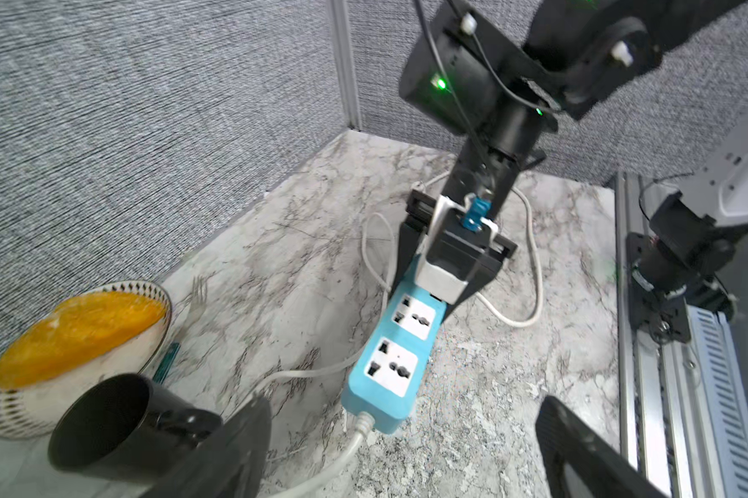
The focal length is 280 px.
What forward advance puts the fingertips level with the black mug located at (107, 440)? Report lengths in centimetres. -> The black mug located at (107, 440): 11.5 cm.
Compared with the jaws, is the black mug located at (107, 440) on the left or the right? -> Left for the black mug located at (107, 440).
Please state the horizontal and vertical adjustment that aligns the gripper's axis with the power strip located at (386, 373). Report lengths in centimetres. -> Move the gripper 0.7 cm to the left and 7.4 cm down.
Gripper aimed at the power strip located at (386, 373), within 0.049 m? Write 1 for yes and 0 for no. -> 0
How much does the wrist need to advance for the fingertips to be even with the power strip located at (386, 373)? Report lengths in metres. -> It's 0.077 m.
